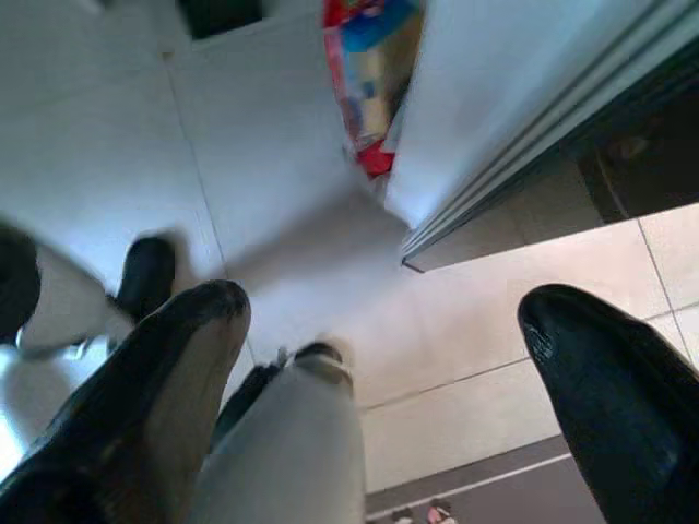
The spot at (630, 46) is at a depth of 0.084 m.
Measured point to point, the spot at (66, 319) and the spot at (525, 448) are 0.608 m apart.
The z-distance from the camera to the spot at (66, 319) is 0.383 m.
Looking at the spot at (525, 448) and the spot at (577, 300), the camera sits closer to the spot at (577, 300).
